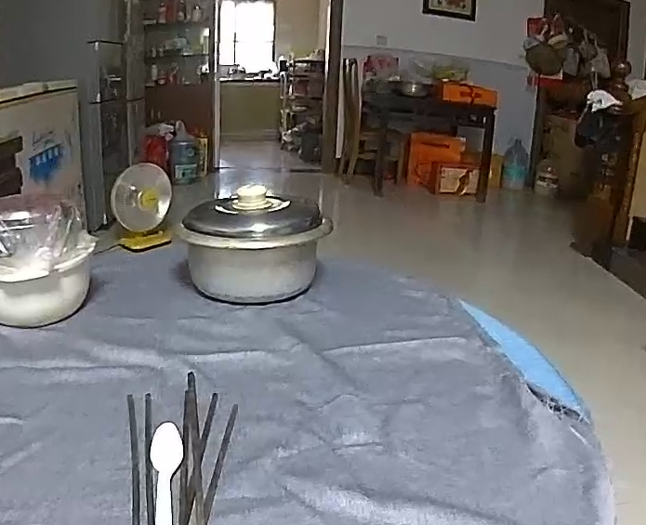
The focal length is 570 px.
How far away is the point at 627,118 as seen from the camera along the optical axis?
2.889 meters

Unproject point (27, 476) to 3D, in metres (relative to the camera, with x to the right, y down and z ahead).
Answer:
(-0.252, 0.172, 0.412)

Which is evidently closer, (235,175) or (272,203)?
(272,203)

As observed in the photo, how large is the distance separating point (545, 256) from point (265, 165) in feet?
8.843

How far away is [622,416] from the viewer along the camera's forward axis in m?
1.600

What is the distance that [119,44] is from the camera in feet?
10.862

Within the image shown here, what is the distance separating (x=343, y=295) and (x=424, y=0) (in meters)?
4.574

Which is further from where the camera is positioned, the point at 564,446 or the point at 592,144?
the point at 592,144

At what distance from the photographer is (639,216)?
121.47 inches

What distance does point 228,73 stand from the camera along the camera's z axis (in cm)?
501.4

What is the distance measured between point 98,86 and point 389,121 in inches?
98.47

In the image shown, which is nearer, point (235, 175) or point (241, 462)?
point (241, 462)

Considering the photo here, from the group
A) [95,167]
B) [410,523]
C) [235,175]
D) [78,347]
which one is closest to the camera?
[410,523]

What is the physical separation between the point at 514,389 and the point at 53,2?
313.1 centimetres

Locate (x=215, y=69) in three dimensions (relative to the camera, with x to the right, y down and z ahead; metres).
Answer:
(-0.912, -1.712, 4.738)

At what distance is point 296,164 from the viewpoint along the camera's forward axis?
515.3 cm

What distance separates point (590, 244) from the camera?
3267 millimetres

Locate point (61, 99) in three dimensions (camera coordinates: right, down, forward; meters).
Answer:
(-1.194, -0.803, 2.405)

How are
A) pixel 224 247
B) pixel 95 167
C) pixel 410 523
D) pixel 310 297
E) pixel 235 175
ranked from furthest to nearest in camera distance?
pixel 235 175 > pixel 95 167 > pixel 310 297 > pixel 224 247 > pixel 410 523

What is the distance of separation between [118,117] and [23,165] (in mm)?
1512

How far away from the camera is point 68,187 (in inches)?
100.21

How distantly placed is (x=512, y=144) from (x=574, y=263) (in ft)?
7.410

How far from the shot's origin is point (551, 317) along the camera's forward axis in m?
2.316
